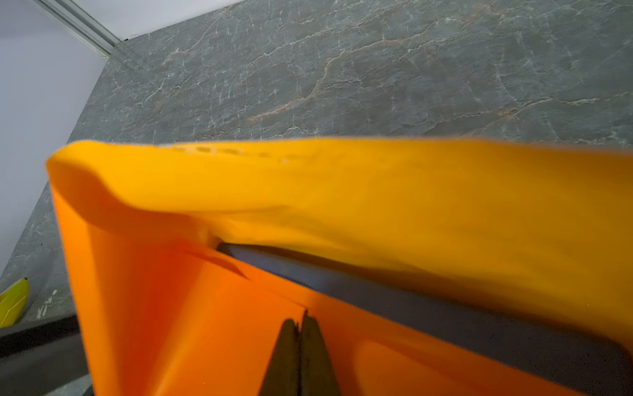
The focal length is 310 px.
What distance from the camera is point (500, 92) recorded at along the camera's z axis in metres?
0.232

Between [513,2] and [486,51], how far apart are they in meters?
0.048

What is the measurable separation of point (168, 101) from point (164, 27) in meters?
0.180

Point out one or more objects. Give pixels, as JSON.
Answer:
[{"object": "box", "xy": [474, 333]}]

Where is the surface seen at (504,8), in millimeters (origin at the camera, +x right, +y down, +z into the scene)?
(154, -146, 250)

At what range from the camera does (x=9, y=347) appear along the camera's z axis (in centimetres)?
11.2

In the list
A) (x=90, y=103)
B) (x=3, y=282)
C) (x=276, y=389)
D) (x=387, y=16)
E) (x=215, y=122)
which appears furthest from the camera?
(x=90, y=103)

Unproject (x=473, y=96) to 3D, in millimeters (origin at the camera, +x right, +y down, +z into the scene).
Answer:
(119, -74, 240)

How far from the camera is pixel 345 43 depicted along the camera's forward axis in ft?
1.024

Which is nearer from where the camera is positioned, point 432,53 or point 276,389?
point 276,389

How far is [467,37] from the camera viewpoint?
0.257 m

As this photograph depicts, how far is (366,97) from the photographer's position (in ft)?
0.919

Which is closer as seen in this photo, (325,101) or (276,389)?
(276,389)

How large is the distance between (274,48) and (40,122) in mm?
446

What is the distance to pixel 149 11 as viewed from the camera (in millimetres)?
503

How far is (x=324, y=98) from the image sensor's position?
11.83 inches

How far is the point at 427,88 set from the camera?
25.8cm
